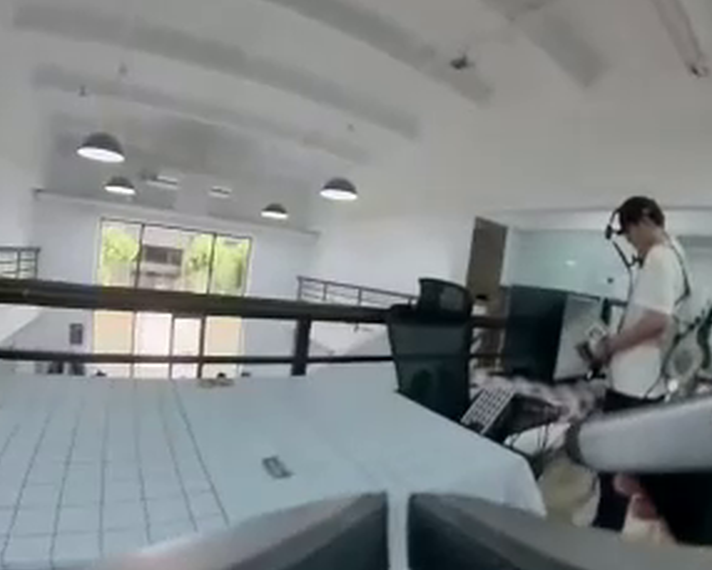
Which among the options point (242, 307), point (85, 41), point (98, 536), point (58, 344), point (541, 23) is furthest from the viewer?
point (58, 344)

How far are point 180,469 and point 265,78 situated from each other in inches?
178.18

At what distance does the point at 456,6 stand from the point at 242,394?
3491mm

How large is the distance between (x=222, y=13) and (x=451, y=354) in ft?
12.54

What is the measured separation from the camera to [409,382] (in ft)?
4.74

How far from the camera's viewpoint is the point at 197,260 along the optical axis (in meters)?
6.02

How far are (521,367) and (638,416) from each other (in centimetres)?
183.2

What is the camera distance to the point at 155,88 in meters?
4.32

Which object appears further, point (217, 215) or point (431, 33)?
point (217, 215)

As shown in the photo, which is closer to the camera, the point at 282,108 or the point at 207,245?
the point at 282,108

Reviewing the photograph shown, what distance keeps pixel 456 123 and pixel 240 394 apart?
15.419 feet

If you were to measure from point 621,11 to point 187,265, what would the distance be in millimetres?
6388

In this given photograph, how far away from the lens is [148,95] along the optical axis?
4.34 meters

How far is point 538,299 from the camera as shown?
1730mm

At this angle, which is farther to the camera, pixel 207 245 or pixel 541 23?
pixel 207 245

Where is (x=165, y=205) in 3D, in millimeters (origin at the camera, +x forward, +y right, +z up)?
(5791, -3105, 1313)

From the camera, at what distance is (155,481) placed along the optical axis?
55.8 centimetres

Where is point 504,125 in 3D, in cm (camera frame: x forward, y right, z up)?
(410.1, 173.5, 193.1)

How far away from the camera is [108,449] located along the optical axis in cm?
62.7

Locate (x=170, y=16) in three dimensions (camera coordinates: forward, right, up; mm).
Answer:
(3187, -1897, 2709)

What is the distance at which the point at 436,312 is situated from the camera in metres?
1.54

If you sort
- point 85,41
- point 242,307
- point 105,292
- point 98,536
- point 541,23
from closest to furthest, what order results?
point 98,536, point 105,292, point 242,307, point 541,23, point 85,41

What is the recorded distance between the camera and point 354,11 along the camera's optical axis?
123.23 inches
